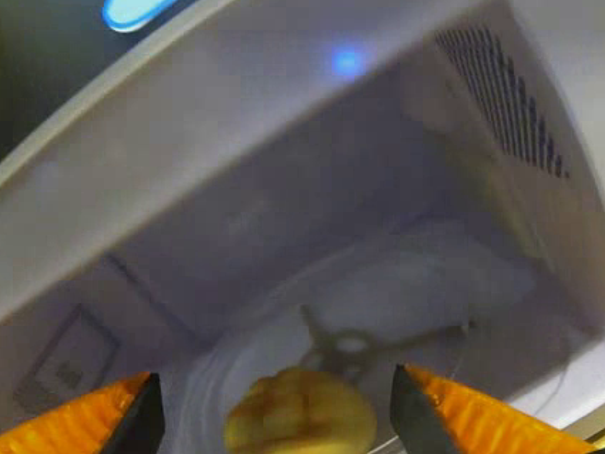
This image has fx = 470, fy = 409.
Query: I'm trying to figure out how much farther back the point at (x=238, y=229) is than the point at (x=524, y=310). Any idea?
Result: Just about 13.6 centimeters.
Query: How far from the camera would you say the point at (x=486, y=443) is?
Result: It's about 9.9 centimeters away.
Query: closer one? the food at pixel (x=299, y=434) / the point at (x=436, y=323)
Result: The food at pixel (x=299, y=434) is closest.
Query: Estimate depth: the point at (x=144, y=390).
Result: That's 13.5 centimeters.
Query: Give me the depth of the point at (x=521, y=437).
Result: Approximately 9.9 centimeters.
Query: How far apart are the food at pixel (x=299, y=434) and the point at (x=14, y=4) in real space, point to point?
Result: I get 49.6 centimeters.
